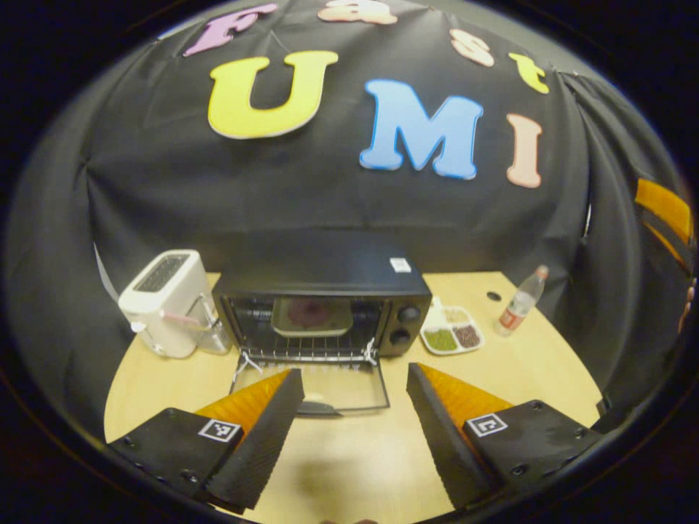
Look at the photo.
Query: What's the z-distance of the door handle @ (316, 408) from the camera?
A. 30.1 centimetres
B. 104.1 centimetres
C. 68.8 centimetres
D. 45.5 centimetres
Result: A. 30.1 centimetres
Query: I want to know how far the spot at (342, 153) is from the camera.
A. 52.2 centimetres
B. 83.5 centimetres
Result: A. 52.2 centimetres
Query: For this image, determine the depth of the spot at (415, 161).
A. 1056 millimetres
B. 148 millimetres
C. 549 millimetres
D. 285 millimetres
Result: C. 549 millimetres
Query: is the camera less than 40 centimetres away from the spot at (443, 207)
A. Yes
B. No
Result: B. No
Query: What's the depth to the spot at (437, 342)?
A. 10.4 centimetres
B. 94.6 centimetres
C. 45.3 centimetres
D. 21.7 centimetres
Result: C. 45.3 centimetres
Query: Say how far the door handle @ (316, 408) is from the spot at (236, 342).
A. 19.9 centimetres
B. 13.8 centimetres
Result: A. 19.9 centimetres
